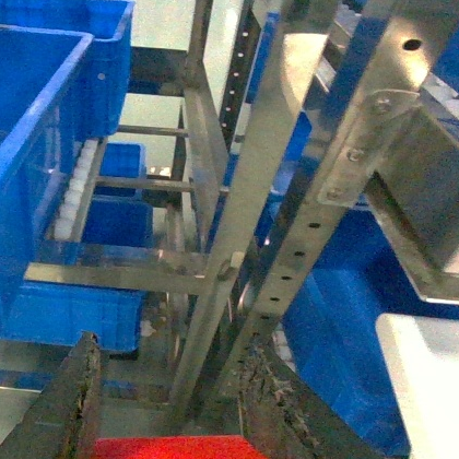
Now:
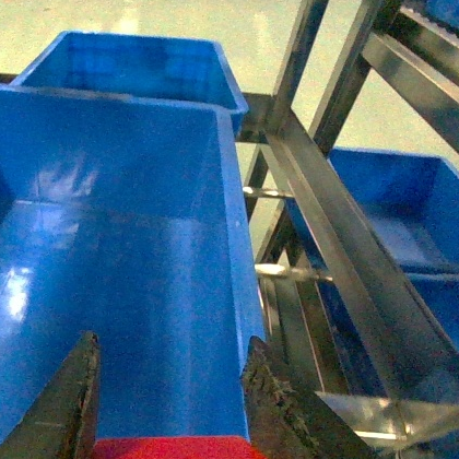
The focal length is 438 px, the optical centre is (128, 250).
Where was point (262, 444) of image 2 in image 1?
on the gripper
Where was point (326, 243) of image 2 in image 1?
[200, 161]
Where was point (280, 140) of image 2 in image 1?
[194, 91]
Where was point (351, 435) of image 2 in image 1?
on the gripper
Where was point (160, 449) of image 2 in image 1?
on the gripper
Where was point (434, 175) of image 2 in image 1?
hidden
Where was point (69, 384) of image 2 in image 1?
on the gripper
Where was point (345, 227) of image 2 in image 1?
[215, 146]
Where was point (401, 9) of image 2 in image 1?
out of view
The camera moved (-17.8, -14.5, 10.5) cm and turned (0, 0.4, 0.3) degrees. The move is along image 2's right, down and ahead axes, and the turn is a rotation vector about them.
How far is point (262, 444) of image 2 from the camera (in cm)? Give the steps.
Match in image 1: it moves with the camera, so can't triangulate
Estimated depth ≈ 8.6 cm
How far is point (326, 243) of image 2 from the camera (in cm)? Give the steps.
Match in image 1: (200, 161)
Lens distortion: small
With the camera's turn undone = (200, 161) rotated by (0, -0.4, -0.3) degrees = (196, 161)
Shift in x = 196 - 326 = -130 px
Pixels from centre = 196 - 128 = 68 px
Depth = (focal length × move right - pixels from centre × move ahead) / shift = (438 × (-17.8) - 68 × 10.5) / (-130) = (-7796.4 - 714) / (-130) = -8510.4 / (-130) = 65.5 cm
